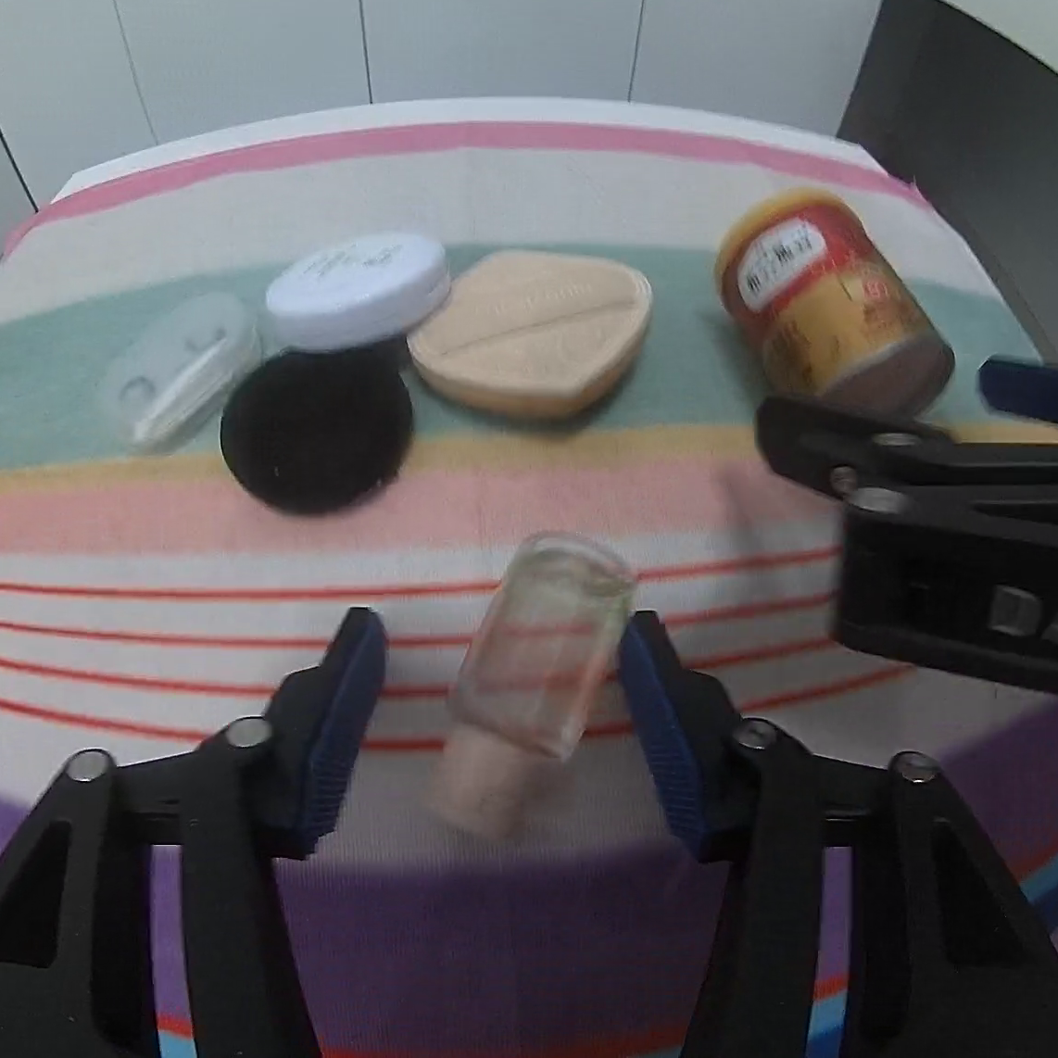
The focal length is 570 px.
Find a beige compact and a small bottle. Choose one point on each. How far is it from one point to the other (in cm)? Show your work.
Beige compact: pixel (535, 332), depth ≈ 14.6 cm
Small bottle: pixel (566, 604), depth ≈ 11.2 cm
Difference across the image ≈ 6.4 cm
Depth difference = 14.6 - 11.2 = 3.4 cm
Distance = √(difference across the image² + depth difference²) = √(6.4² + 3.4²) = 7.2 cm
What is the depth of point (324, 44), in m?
0.74
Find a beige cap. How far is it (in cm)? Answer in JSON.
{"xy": [504, 775], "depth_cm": 9.6}
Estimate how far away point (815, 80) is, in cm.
73.5
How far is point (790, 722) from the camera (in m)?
0.12
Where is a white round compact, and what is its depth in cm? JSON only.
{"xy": [360, 290], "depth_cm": 14.5}
